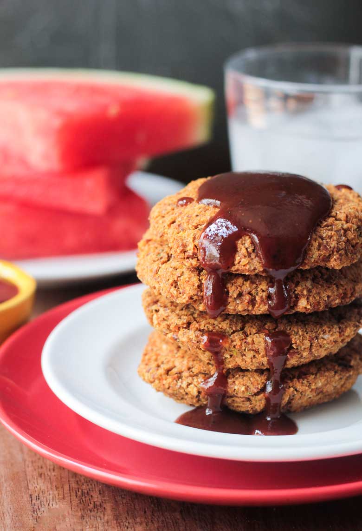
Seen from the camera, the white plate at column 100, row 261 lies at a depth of 55.5 cm.
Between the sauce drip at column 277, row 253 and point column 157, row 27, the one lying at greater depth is point column 157, row 27.
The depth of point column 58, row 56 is 73.8 cm.
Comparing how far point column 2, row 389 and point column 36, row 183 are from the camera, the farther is point column 36, row 183.
